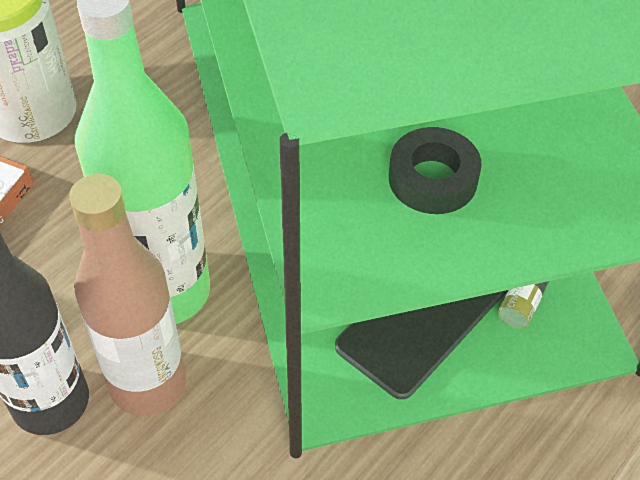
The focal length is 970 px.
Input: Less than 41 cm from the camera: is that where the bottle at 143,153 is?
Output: No
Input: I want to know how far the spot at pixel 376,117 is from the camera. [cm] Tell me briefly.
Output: 44.8 cm from the camera.
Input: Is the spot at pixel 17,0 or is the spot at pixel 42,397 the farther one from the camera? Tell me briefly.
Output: The spot at pixel 17,0 is farther.
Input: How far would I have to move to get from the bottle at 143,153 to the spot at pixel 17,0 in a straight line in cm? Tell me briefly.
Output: Roughly 25.6 cm.
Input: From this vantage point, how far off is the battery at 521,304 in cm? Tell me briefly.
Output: 76.0 cm, roughly.
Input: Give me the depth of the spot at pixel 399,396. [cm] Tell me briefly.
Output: It's roughly 73.3 cm from the lens.
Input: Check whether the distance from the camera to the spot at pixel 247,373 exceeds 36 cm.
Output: Yes
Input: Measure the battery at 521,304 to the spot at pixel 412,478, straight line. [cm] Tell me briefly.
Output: About 16.3 cm, straight-line.
